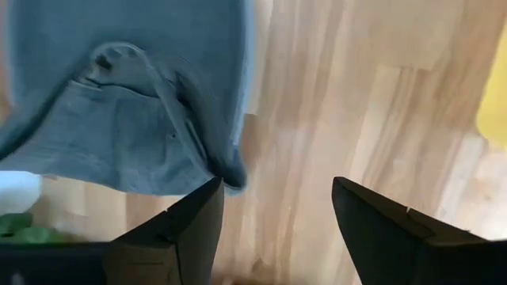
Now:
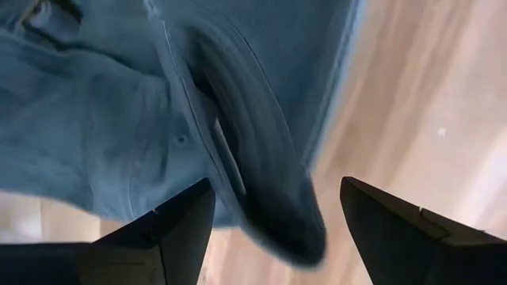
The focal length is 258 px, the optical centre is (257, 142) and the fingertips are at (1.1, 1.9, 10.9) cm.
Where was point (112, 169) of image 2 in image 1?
[133, 157]
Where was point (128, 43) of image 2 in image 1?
[137, 79]
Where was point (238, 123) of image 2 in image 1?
[202, 121]
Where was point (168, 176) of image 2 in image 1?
[167, 158]
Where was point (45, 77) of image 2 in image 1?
[93, 103]
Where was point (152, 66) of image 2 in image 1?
[153, 92]
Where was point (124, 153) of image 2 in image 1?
[140, 147]
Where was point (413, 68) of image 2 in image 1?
[309, 80]
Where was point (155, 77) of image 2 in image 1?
[155, 99]
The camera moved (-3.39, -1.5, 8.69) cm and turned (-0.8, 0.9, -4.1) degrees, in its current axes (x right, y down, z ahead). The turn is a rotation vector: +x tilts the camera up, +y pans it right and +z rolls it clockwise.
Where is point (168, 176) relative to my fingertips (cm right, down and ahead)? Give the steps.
Same point in image 1: (167, 158)
Lens distortion: small
Corrected for the turn = (167, 158) rotated by (0.8, -0.9, 4.1) degrees = (162, 148)
Disparity in y = 148 - 176 = -28 px
Pixels from centre = 148 - 142 = 6 px
Depth = (focal length * move down - pixels from centre * move ahead) / disparity = (258 * (-1.5) - 6 * 8.69) / (-28) = (-387 - 52.14) / (-28) = -439.14 / (-28) = 15.7 cm
Right of the camera = (x - centre x) * depth / focal length = (168 - 257) * 15.7 / 258 = -5.4 cm
Down from the camera = (y - centre y) * depth / focal length = (176 - 142) * 15.7 / 258 = 2.1 cm
Offset = (right, down, depth) - fingertips = (-5.4, 2.1, 15.7) - (1.1, 1.9, 10.9) = (-6.5, 0.2, 4.8) cm
Between the fingers? no
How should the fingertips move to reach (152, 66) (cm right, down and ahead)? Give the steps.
Same point in image 1: (153, 92)
Lens distortion: small, but the point shifts too little to triangulate reliably
Depth by eye ≈ 14.2 cm
Right of the camera = (x - centre x) * depth / focal length = (152 - 257) * 14.2 / 258 = -5.8 cm
Down from the camera = (y - centre y) * depth / focal length = (66 - 142) * 14.2 / 258 = -4.2 cm
Offset = (right, down, depth) - fingertips = (-5.8, -4.2, 14.2) - (1.1, 1.9, 10.9) = (-6.9, -6.1, 3.3) cm
Between the fingers? no
